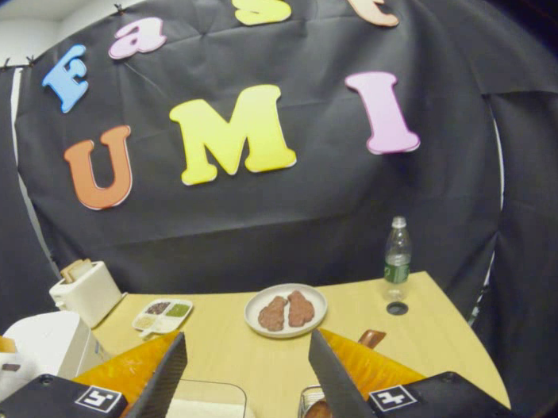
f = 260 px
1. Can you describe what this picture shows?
A gripper with orange and black fingers reaches toward a light wooden table holding a white plate of brown food, a small divided dish, a clear bottle with a green label and a white toaster, in front of a black cloth hung with colourful letters.
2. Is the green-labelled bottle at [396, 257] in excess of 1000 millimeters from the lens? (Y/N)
N
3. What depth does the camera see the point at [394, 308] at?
Maybe 503 millimeters.
